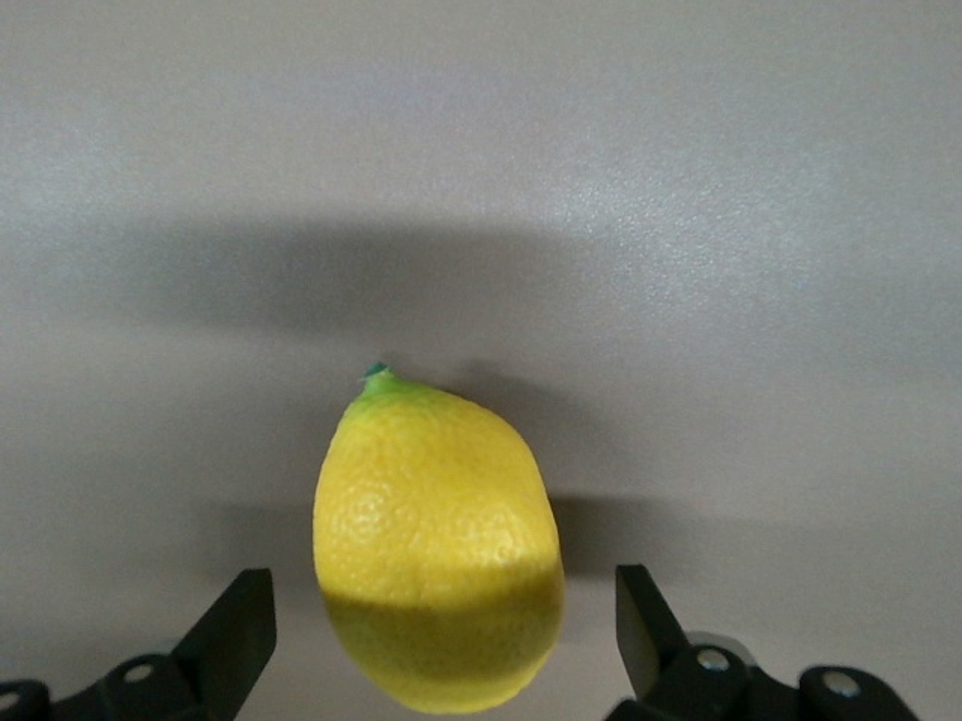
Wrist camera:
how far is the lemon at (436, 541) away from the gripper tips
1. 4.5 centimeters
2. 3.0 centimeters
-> 1
